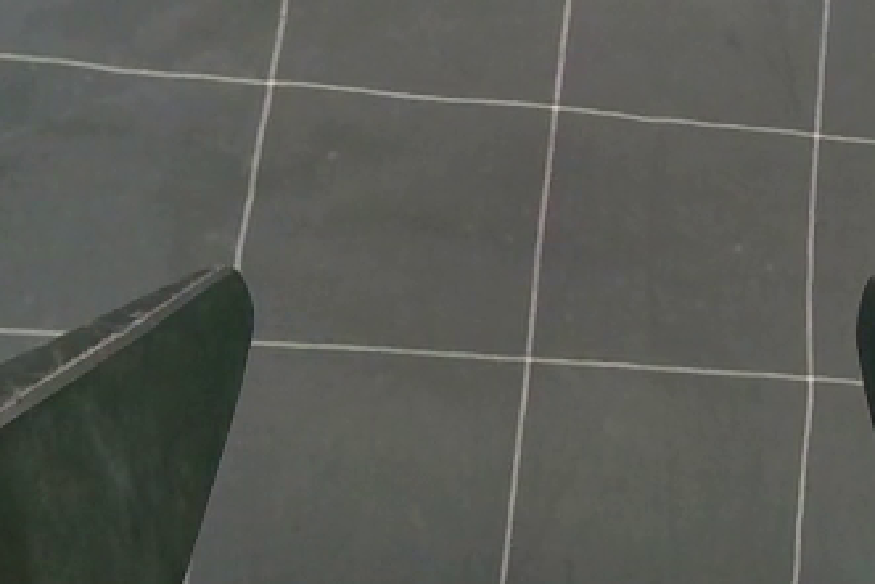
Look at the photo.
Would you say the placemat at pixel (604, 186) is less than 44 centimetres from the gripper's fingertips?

yes

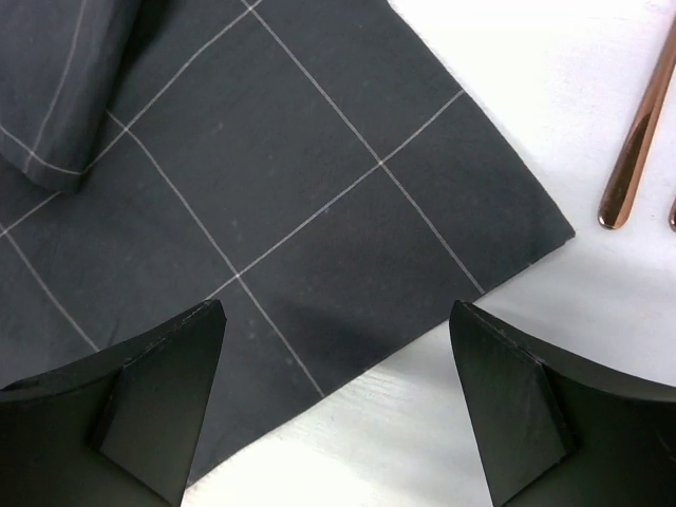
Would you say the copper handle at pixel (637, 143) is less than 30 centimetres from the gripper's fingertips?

yes

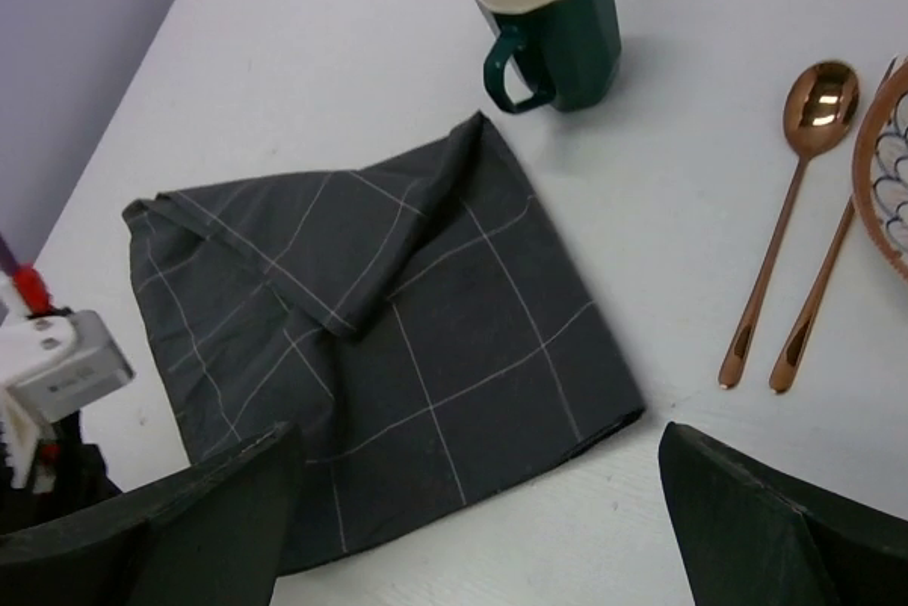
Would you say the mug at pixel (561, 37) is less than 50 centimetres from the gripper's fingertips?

yes

